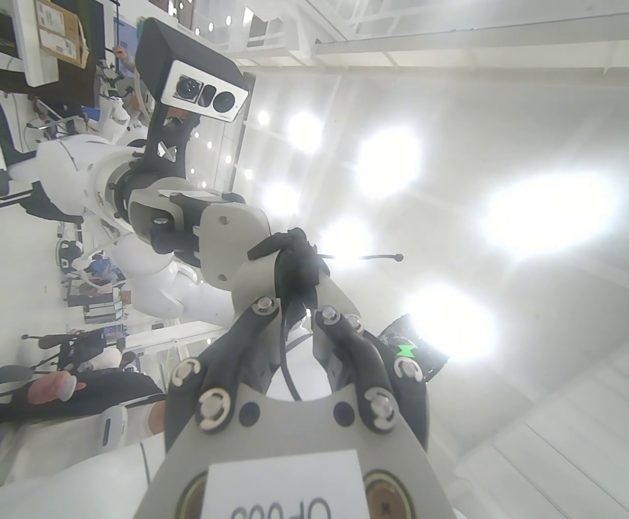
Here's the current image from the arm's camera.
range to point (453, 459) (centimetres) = 433.3
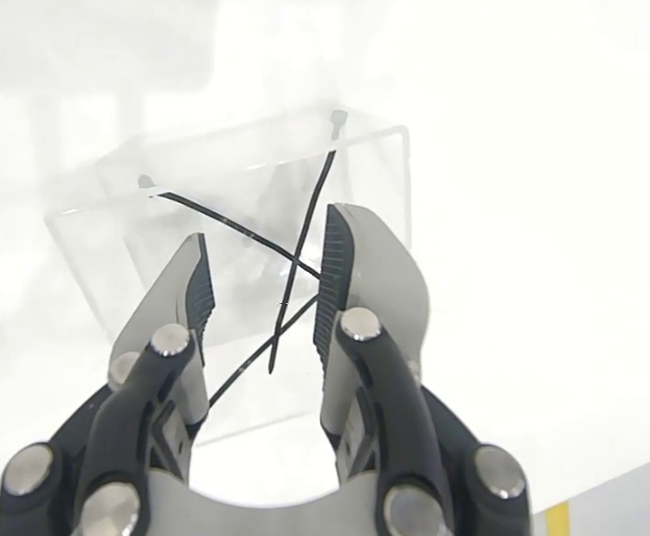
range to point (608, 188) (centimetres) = 18.6
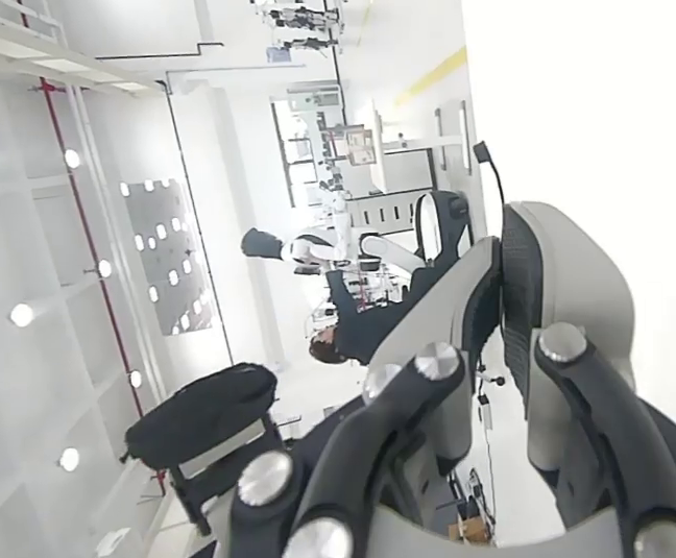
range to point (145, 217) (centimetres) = 715.9
